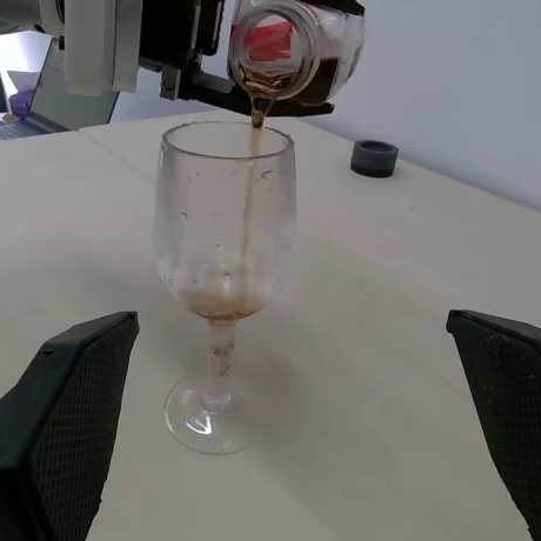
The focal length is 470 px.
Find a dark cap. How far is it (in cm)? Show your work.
Position in the image: (374, 157)
Edge pixels: (352, 155), (395, 162)
Size in pixels = sqrt((395 - 352)**2 + (162 - 155)**2) = 44 px
Physical size ~ 6.2 cm
Depth = focal length * physical size / size in pixels = 470 * 6.2 / 44 = 66.2 cm
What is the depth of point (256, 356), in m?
0.355
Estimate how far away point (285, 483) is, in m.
0.274
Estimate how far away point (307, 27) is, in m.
0.195
